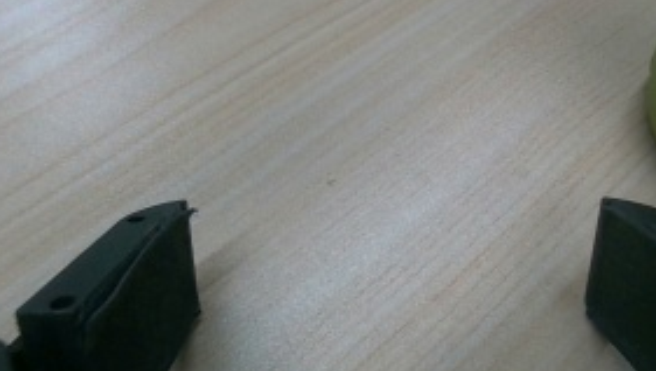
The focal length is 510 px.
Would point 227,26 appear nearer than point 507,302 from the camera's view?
No

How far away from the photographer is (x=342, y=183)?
11.7 centimetres

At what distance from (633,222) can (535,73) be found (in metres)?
0.07

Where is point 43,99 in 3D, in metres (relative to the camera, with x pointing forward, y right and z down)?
(0.132, -0.072, -0.022)

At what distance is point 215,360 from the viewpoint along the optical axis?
0.324 feet

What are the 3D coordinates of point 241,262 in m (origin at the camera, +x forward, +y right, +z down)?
(0.109, -0.018, 0.016)

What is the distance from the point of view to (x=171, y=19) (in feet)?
0.48

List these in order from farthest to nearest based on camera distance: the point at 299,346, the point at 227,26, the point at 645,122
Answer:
the point at 227,26 > the point at 645,122 > the point at 299,346

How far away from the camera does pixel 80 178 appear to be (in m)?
0.12

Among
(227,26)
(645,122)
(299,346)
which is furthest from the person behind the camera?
(227,26)

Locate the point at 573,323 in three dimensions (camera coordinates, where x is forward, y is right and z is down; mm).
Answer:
(99, 50, 28)

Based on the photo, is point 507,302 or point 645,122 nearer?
point 507,302

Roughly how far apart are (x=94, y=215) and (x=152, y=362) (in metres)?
0.05

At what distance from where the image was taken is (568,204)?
11.2 cm

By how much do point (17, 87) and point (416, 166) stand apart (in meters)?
0.10

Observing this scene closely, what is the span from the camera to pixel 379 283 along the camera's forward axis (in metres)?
0.10

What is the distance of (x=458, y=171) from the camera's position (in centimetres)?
11.8

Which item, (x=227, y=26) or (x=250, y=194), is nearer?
(x=250, y=194)

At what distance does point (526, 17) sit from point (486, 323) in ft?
0.29

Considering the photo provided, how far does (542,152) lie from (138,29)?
0.11 meters

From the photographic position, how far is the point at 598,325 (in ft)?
0.31

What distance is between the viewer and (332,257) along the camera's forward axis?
0.355 ft

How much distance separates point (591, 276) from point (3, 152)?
0.13 metres
